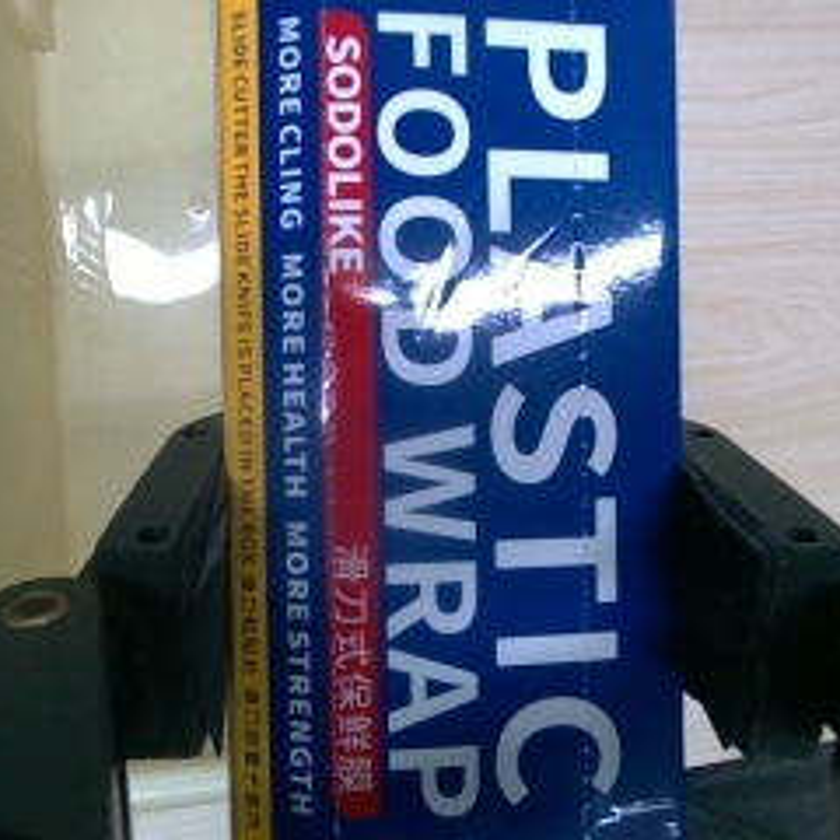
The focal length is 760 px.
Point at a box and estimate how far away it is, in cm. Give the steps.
Location: (449, 176)
Edges: (230, 421), (678, 414)
Size in the image = √((678 − 230)² + (421 − 414)²) = 448 px
True size ≈ 5.1 cm
Distance from the camera = focal length × true size ÷ size in the image = 760 × 5.1 ÷ 448 = 8.7 cm
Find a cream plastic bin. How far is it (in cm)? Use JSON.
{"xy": [33, 103], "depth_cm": 34.0}
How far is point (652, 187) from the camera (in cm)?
8.7
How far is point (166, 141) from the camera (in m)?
0.355
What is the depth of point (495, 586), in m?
0.085
